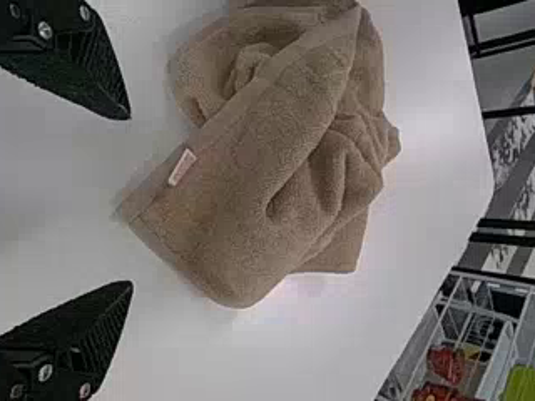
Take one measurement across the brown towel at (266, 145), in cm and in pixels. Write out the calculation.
True size ~ 15.3 cm
Edge pixels: (191, 120), (382, 185)
Apparent size = sqrt((382 - 191)**2 + (185 - 120)**2) = 202 px
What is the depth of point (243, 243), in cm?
24.5
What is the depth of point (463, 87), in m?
0.614
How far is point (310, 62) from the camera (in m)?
0.273
